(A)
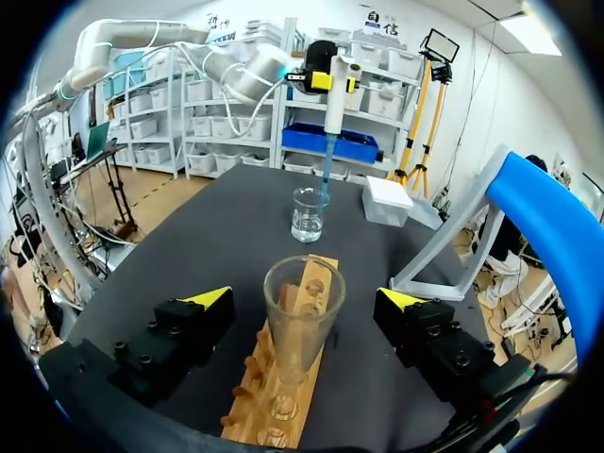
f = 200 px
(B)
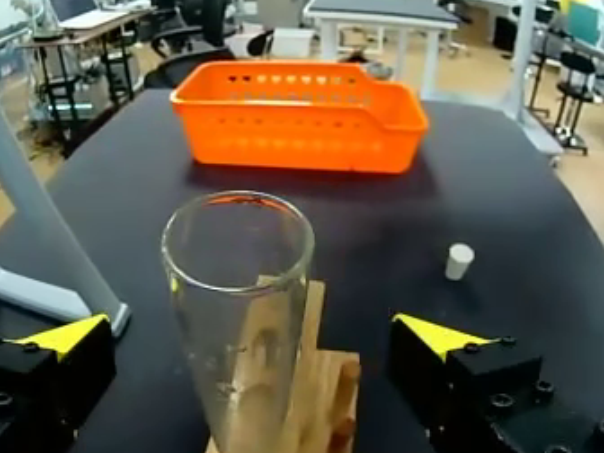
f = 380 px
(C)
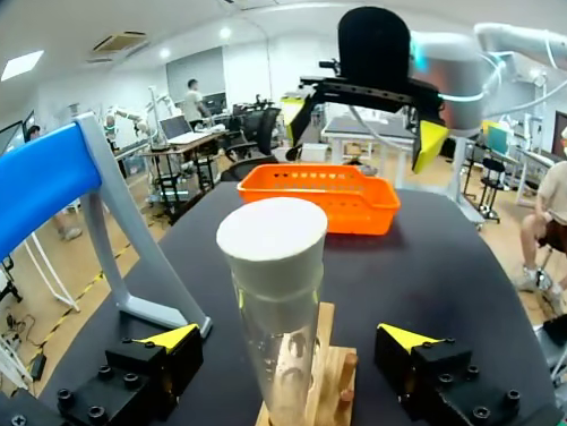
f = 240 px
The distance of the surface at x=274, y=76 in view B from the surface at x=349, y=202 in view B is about 0.7 feet.
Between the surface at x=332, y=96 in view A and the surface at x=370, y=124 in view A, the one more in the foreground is the surface at x=332, y=96 in view A.
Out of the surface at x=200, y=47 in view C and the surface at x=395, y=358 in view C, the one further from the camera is the surface at x=200, y=47 in view C.
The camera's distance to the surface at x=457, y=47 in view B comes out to 12.5 feet.
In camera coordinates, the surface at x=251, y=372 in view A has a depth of 0.5 feet.
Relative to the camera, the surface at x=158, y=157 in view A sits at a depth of 7.1 feet.
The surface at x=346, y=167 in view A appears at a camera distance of 6.6 feet.
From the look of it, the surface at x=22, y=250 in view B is 1.0 feet from the camera.
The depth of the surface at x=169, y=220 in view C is 7.4 feet.
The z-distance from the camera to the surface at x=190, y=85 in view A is 4.9 feet.
